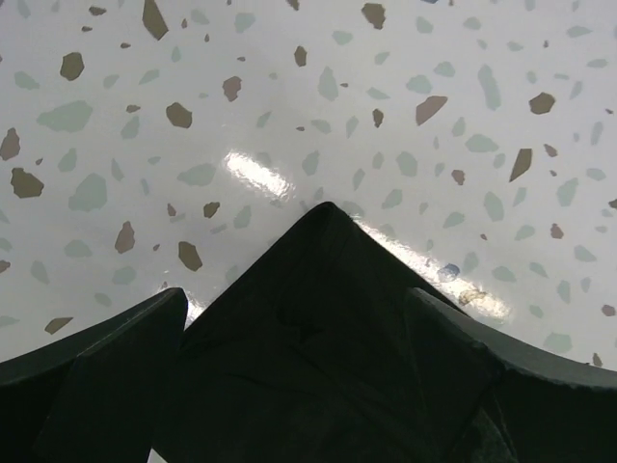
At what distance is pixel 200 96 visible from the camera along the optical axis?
0.245 meters

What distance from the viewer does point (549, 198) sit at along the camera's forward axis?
0.257m

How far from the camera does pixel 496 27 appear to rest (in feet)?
0.843

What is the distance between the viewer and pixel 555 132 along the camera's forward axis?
0.845 feet

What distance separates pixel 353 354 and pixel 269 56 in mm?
203

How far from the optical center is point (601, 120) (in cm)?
26.0

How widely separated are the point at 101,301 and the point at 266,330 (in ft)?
0.352

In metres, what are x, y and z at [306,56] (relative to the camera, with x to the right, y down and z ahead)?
(-0.006, -0.119, 0.249)

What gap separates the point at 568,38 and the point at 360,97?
0.154m

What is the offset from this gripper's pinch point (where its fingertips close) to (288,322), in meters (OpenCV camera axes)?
(-0.009, 0.032, 0.093)

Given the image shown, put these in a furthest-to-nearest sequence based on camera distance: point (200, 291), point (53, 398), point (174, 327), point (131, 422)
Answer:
point (200, 291) → point (174, 327) → point (131, 422) → point (53, 398)

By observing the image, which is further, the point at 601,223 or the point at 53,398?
the point at 601,223

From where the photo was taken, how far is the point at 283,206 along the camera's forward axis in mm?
247

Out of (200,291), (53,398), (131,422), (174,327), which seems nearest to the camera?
(53,398)

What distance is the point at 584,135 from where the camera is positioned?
0.259 m

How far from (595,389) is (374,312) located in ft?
0.649

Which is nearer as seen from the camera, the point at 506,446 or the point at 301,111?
the point at 506,446

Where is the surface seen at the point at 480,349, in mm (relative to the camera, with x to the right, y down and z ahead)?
(38, 27, 86)

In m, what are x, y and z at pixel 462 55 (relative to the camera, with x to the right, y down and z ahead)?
(0.101, -0.123, 0.255)

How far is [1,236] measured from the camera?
236 millimetres

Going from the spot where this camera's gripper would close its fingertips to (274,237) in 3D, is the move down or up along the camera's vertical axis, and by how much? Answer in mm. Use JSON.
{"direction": "up", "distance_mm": 22}

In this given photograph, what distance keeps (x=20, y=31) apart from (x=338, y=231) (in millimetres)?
242

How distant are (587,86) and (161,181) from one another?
11.76 inches

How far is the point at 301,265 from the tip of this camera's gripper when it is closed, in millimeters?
95

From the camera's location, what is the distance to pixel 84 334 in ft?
0.317

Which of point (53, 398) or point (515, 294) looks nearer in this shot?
point (53, 398)

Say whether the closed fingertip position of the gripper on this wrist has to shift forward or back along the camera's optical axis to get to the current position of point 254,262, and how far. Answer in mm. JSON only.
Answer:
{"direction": "forward", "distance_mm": 95}
